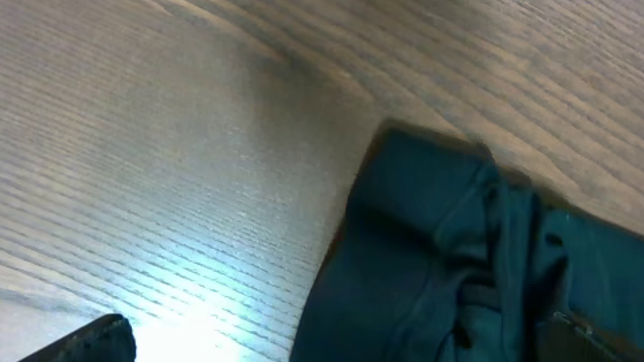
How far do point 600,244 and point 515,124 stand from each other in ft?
0.348

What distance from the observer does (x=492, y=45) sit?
0.953 ft

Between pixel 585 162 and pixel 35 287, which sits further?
pixel 585 162

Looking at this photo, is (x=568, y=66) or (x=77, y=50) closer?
(x=77, y=50)

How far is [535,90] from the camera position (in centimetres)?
29.5

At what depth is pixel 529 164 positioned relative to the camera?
29.6 centimetres

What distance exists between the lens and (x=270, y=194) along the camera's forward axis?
275 millimetres

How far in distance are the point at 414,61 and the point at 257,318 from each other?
0.635ft

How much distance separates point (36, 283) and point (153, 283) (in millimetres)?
65

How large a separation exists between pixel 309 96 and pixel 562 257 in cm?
19.5

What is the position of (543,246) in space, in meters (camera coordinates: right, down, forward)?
(0.144, 0.043, 0.278)

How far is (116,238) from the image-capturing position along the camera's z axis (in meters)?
0.264

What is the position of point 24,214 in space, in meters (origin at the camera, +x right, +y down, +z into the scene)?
(-0.172, 0.020, 0.258)

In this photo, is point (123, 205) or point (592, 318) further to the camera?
point (592, 318)

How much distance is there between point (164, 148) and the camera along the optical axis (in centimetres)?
26.7

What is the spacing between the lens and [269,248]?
0.276 metres

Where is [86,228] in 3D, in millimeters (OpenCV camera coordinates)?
(-139, 28, 262)

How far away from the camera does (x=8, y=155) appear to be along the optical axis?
0.257 m

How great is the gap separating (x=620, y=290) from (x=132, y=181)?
1.111 ft

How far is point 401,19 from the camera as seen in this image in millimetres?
282

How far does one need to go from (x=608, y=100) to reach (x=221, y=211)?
279mm
